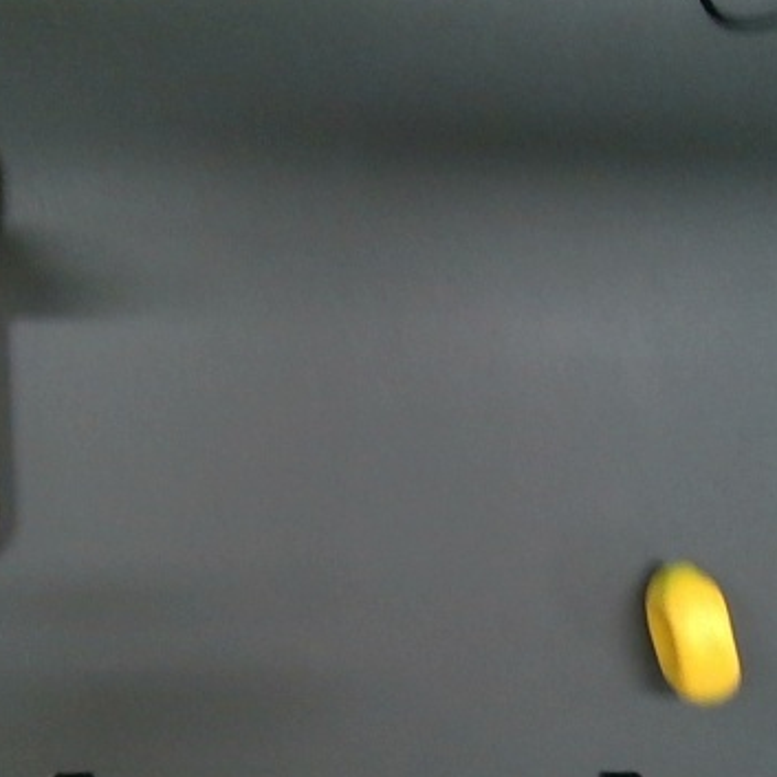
Question: Which side of the frame, left or right, holds the lemon near [690, 630]?
[A] right
[B] left
Answer: [A] right

Question: If this photo were printed mirror-reversed across a two-page spread, which page would the lemon near [690, 630] be on, left or right?
[A] left
[B] right
Answer: [A] left

